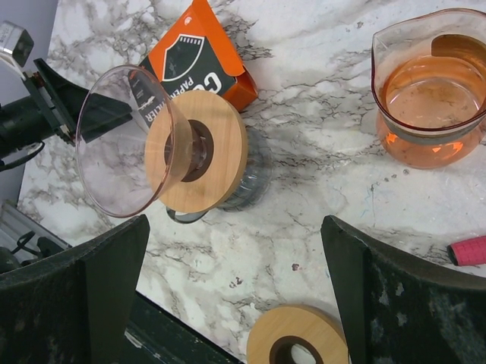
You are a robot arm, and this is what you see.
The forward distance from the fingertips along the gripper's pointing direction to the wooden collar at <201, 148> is 124mm.
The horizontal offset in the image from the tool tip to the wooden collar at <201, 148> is 34mm left.
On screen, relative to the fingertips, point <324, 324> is lower.
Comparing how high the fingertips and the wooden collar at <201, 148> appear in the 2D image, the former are lower.
